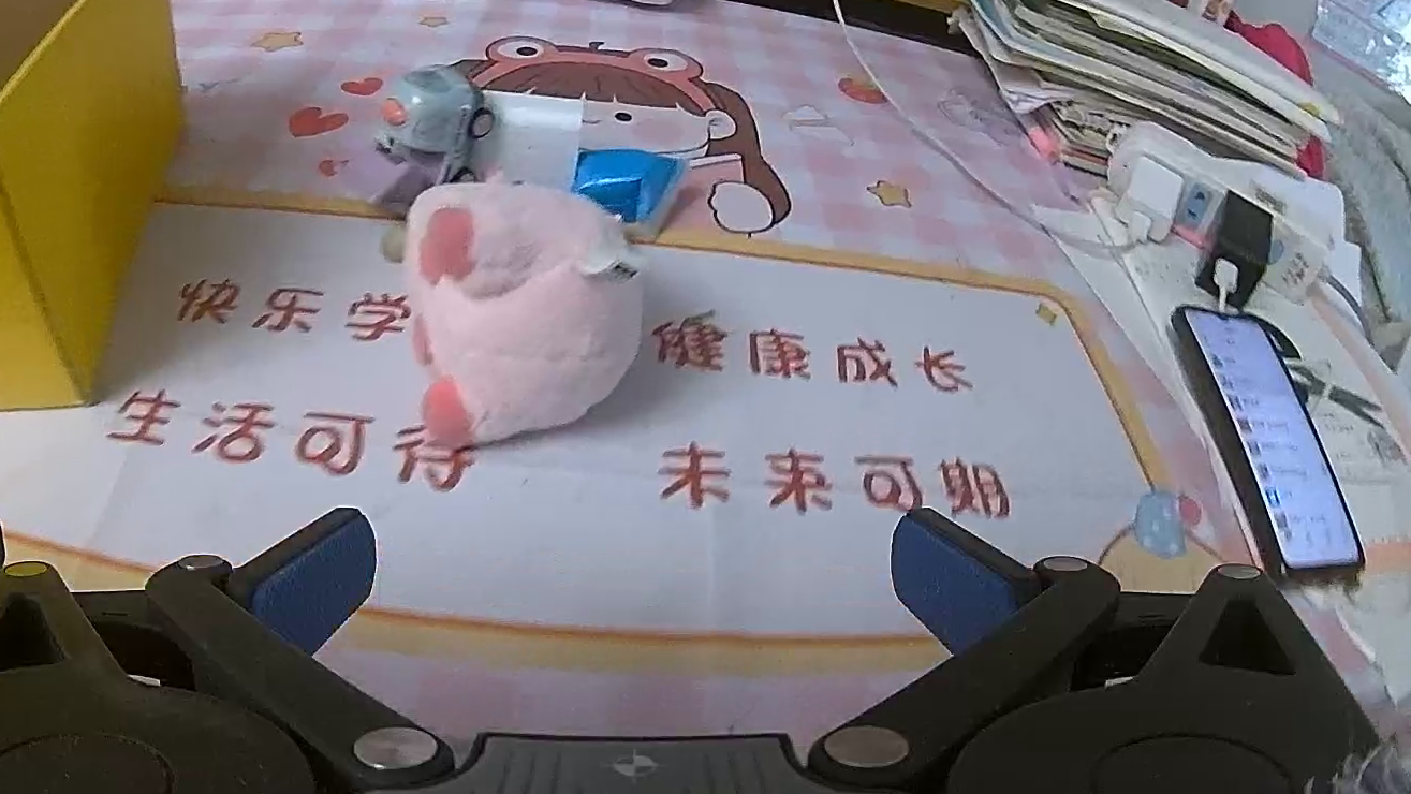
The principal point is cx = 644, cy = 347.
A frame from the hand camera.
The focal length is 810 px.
quick one: x, y, z of the pink plush toy from the camera in centimeters? axes x right, y up, z backward. (-3.1, 0.9, -23.3)
